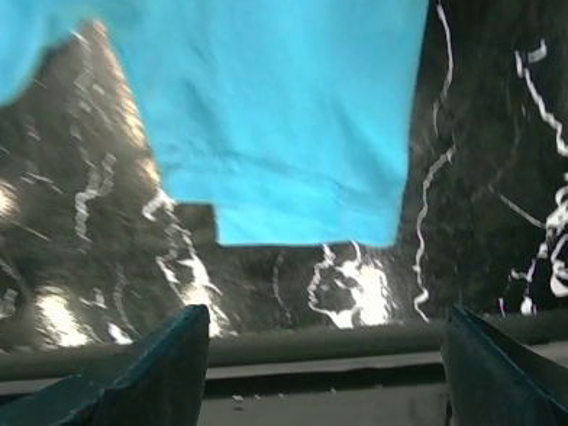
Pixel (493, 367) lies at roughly 99 millimetres from the camera.
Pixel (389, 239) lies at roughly 215 millimetres from the camera.
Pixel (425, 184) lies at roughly 218 millimetres from the camera.
